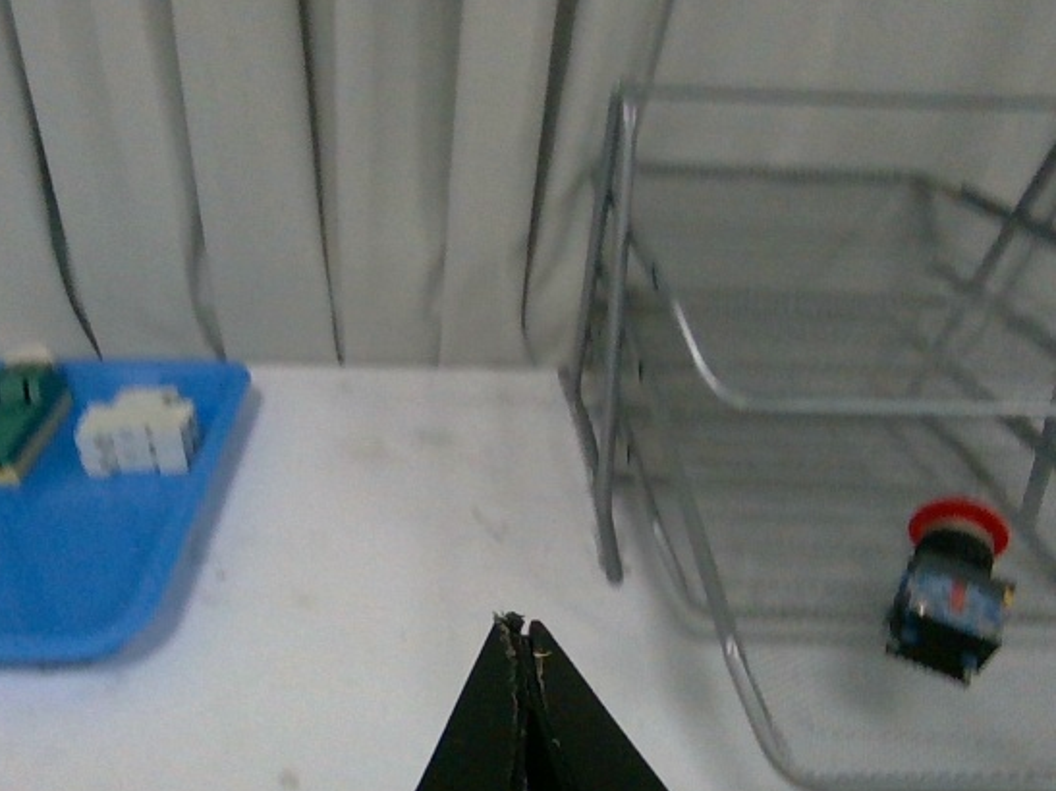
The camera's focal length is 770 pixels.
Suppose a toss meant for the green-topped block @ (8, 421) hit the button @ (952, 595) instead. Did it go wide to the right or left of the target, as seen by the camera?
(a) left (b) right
(b) right
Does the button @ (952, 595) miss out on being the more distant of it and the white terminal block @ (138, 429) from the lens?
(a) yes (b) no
(a) yes
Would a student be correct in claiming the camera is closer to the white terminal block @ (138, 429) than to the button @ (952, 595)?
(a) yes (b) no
(b) no
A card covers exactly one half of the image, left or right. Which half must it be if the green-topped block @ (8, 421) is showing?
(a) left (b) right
(b) right
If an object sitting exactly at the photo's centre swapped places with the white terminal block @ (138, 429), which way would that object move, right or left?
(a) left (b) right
(a) left
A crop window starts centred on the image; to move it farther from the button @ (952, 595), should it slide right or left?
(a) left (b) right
(a) left
